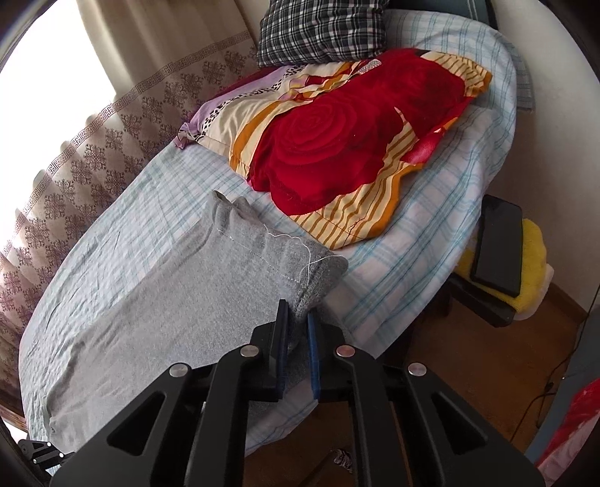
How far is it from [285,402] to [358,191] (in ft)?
0.573

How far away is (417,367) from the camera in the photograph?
0.216ft

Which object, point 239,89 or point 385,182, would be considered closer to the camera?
point 385,182

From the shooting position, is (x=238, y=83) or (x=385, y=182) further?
(x=238, y=83)

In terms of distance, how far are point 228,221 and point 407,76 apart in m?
0.290

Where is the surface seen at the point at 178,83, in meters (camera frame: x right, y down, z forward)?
(-0.484, -0.671, 0.672)

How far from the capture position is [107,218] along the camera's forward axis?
1.706 ft

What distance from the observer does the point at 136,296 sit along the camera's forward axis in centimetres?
24.3

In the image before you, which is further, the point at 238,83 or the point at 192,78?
the point at 192,78

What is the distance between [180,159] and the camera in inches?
20.70

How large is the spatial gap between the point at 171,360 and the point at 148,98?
0.995m

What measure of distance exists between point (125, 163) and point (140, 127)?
168mm

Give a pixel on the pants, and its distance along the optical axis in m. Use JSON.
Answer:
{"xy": [210, 285], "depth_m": 0.202}

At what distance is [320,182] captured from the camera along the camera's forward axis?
8.10 inches

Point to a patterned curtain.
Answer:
(94, 150)

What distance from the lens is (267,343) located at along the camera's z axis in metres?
0.092

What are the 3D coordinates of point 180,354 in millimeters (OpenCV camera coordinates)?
(-105, 96, 172)

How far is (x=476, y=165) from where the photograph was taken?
0.172 metres

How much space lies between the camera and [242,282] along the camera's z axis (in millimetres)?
184

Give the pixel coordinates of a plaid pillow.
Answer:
(321, 30)
